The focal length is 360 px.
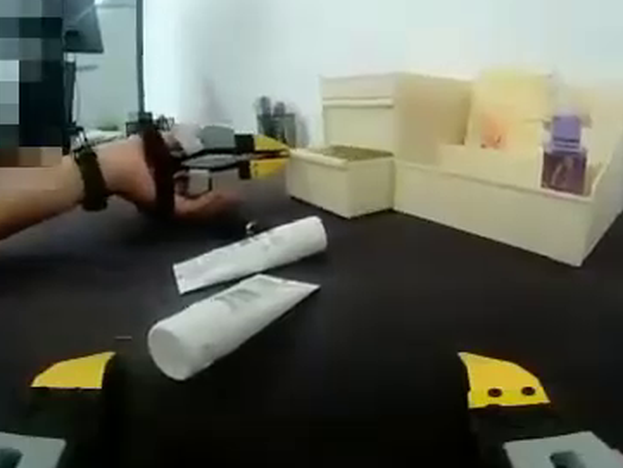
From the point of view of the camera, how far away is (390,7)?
55.1cm

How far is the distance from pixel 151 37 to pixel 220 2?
3.925 ft

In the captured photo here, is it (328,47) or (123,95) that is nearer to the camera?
(328,47)

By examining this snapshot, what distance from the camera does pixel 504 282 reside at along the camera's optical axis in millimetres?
223

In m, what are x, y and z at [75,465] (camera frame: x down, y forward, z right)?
(0.053, 0.056, -0.050)

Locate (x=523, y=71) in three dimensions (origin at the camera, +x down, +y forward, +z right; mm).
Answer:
(-175, 335, 245)

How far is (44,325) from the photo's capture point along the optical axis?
0.176 m

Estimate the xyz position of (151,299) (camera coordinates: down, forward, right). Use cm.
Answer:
(4.5, 21.9, -10.3)

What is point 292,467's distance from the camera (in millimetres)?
108

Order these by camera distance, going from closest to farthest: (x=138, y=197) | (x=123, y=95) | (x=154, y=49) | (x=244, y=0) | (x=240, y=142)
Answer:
(x=138, y=197), (x=240, y=142), (x=244, y=0), (x=154, y=49), (x=123, y=95)

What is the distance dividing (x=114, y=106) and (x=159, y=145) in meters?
2.435

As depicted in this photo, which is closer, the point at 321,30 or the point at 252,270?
the point at 252,270

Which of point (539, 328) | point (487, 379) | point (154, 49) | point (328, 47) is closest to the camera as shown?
point (487, 379)

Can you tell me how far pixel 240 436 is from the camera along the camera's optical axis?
0.399ft

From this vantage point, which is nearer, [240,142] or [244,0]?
[240,142]

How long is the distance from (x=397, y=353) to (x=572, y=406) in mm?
89

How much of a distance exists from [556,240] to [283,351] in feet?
0.724

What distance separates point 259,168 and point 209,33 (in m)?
1.090

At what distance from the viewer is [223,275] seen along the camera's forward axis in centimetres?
24.4

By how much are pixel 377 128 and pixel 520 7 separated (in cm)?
28.9

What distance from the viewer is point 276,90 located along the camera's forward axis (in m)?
0.919

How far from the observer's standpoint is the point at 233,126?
3.890ft

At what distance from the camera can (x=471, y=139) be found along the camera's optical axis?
412mm
